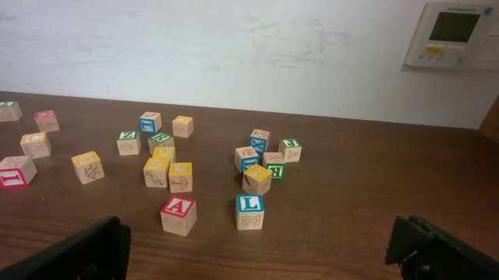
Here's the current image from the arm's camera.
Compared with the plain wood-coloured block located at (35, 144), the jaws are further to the right in the image.
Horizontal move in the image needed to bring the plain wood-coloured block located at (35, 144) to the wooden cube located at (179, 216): right.
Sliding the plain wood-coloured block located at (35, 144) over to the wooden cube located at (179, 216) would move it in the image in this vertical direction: down.
